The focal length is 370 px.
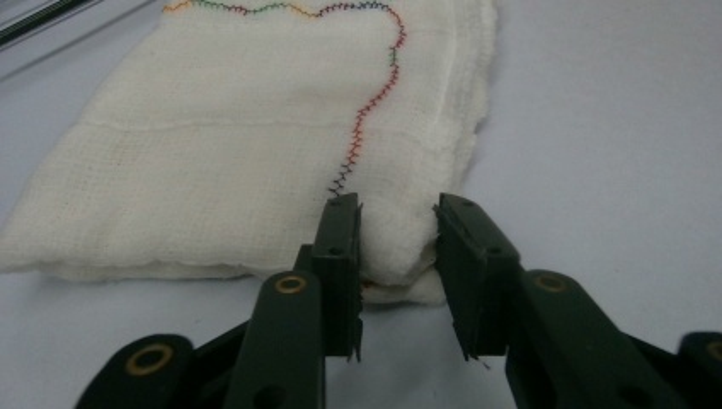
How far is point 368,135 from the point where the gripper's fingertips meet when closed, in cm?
3.0

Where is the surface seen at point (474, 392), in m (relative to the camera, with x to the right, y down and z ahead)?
(0.030, 0.051, 0.099)

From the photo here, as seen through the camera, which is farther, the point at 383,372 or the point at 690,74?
the point at 690,74

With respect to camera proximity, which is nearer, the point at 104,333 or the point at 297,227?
the point at 297,227

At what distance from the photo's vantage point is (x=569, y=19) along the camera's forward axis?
154 millimetres

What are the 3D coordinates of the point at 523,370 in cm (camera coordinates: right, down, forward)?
(2.9, 3.0, 6.6)

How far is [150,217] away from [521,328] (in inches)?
4.06

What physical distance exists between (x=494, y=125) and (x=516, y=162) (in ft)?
0.056

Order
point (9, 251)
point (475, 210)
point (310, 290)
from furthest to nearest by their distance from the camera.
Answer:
point (9, 251)
point (475, 210)
point (310, 290)

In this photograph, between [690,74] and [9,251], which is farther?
[690,74]

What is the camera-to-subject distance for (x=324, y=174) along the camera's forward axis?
9.9 centimetres

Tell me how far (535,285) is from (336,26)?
120 mm

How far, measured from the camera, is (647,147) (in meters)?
0.126

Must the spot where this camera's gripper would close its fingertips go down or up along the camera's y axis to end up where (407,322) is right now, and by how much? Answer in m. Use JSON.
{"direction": "down", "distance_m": 0.027}

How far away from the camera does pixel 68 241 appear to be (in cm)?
10.8

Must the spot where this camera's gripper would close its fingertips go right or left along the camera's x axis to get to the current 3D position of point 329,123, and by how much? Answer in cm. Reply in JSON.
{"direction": "left", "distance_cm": 2.0}

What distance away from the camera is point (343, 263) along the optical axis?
7.0cm

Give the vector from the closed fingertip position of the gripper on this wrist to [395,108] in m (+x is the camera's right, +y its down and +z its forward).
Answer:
(0.002, -0.039, 0.009)

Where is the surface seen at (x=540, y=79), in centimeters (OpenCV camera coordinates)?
(6.9, -4.8, 14.2)

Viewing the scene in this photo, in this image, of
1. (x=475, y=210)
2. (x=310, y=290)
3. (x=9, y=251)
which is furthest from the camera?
(x=9, y=251)

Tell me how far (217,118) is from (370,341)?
89mm

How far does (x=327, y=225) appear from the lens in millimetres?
80

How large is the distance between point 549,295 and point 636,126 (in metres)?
0.102

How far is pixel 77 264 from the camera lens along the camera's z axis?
112 millimetres

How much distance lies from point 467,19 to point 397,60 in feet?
0.098

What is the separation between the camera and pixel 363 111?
122 millimetres

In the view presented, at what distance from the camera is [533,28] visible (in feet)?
0.503
